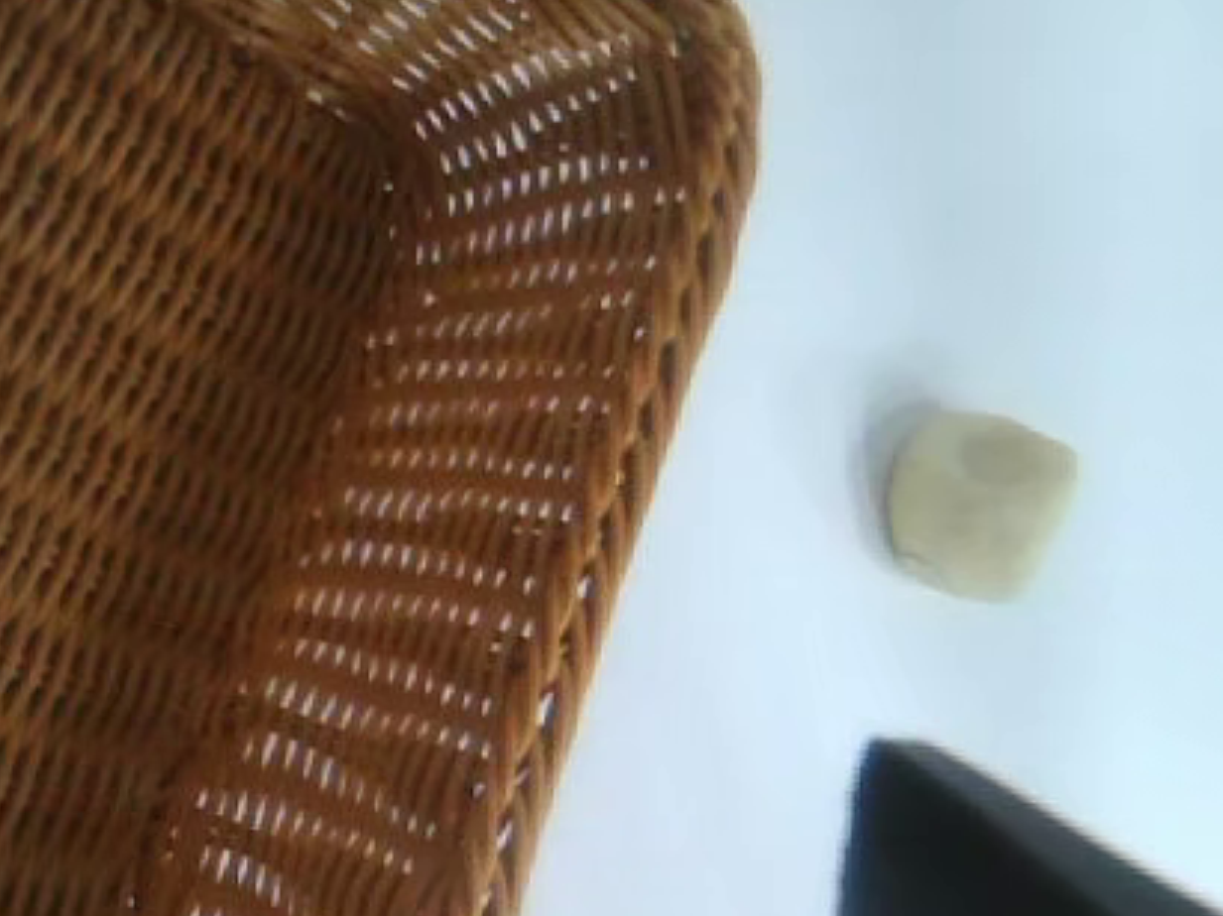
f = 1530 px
Which has the larger depth value, the pastry or the basket? Answer in a sentence. -> Of the pastry and the basket, the one farther from the camera is the pastry.
How wide should I open the fingers to get around the pastry? (in cm) Answer in a sentence. -> In reality, the pastry is 5.1 centimetres wide.
What's the distance between the pastry at (980, 495) and the basket at (653, 397)? (in cm) Answer in a sentence. -> As the crow flies, the pastry to the basket is 23.0 centimetres.
